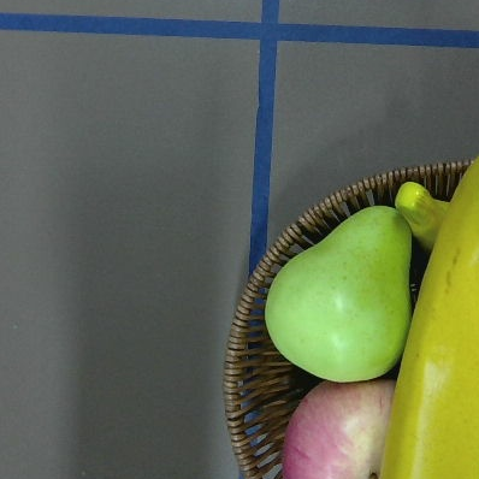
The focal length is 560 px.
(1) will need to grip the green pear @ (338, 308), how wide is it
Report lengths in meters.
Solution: 0.068m
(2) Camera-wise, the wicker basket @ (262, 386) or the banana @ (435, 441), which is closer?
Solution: the banana
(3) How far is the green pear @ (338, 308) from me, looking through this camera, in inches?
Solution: 9.8in
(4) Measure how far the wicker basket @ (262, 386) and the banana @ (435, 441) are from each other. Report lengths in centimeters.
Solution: 10.8cm
